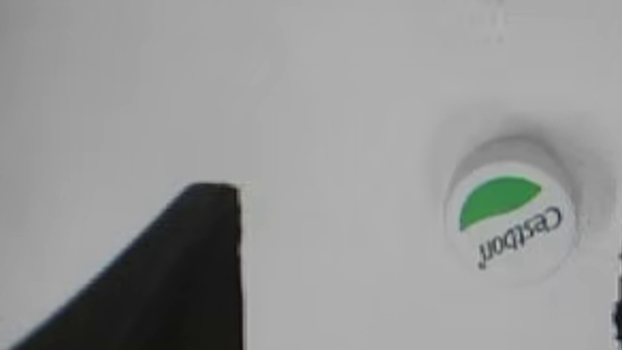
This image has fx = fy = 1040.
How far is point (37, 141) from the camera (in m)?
0.270
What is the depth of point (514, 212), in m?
0.240
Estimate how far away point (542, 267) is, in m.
0.241
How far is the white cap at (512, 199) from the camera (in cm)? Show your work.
True size ≈ 3.3 cm
Opposite edges: (512, 137), (512, 282)
Size in the image = 282 - 137 = 145 px
Distance = focal length * true size / size in the image = 1040 * 3.3 / 145 = 23.7 cm
